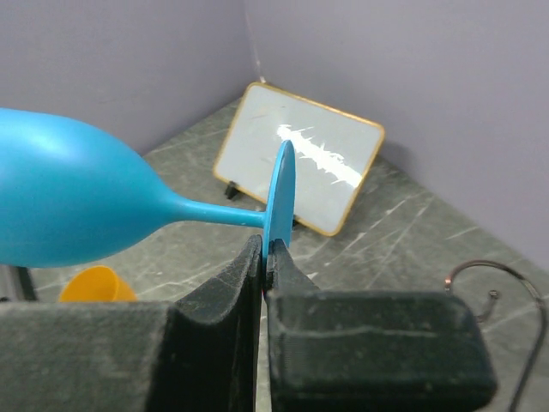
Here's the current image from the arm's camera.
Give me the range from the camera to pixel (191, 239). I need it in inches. 25.9 inches
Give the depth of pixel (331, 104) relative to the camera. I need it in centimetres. 74.6 centimetres
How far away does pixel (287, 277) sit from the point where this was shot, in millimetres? 96 millimetres
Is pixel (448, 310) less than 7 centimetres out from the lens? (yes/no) Yes
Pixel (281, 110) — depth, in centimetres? 65.3 centimetres
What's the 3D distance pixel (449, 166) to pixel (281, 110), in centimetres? 31.8 centimetres
